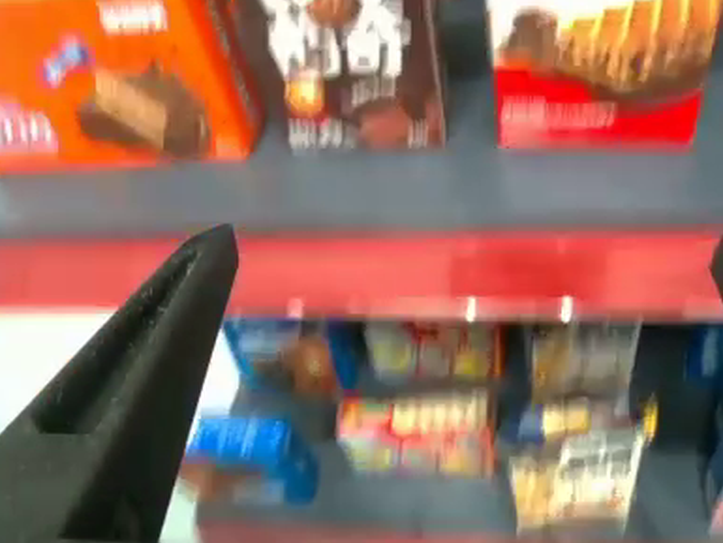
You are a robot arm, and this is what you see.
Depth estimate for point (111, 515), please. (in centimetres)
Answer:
about 8 cm
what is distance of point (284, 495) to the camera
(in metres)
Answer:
about 0.62 m
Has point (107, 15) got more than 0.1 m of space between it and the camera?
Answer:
yes
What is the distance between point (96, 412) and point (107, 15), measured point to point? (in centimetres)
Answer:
about 27 cm
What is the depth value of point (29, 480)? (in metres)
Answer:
about 0.08 m
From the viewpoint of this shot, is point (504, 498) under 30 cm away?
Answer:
no
